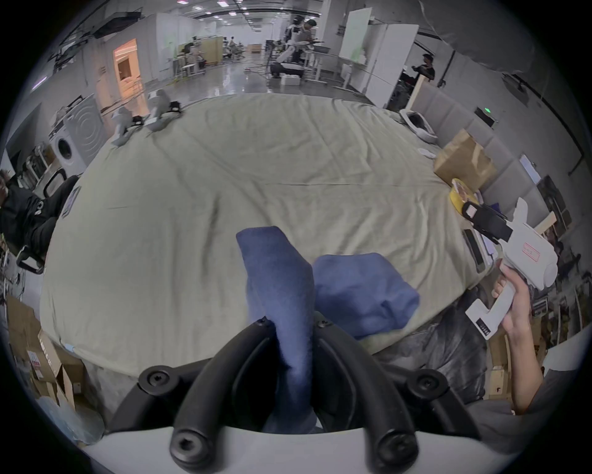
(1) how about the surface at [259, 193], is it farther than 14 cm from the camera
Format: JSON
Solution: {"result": true}
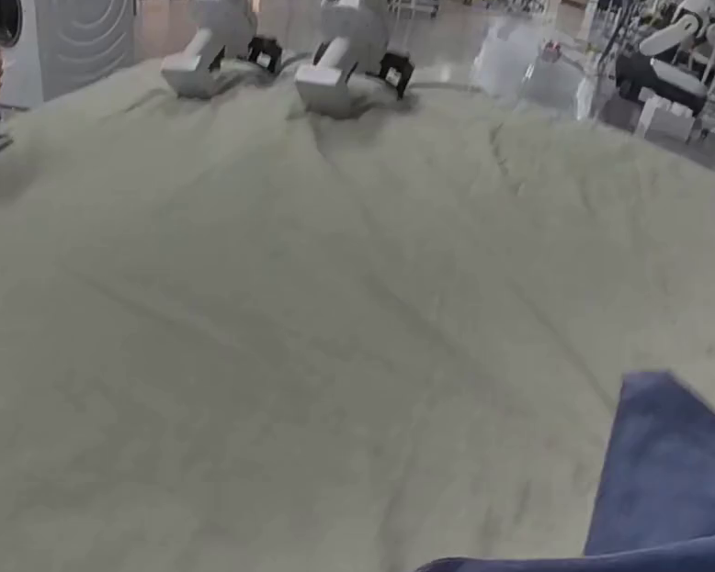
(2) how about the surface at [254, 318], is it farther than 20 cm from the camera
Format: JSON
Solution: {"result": true}
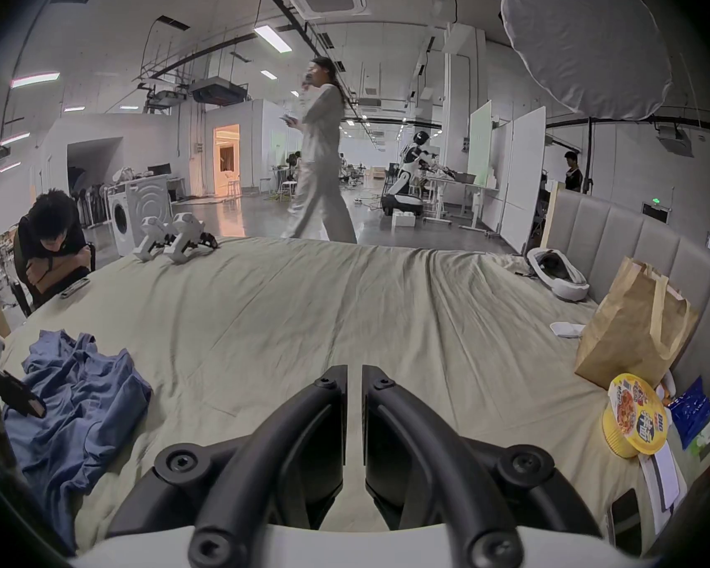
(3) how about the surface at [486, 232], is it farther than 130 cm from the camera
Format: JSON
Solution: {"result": true}
